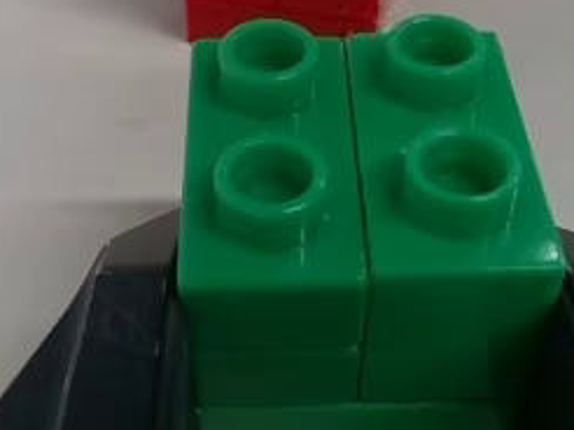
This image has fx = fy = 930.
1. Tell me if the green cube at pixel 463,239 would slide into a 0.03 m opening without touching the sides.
Yes
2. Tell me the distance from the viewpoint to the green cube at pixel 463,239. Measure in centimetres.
7.4 cm
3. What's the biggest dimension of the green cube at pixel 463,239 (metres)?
0.036 m
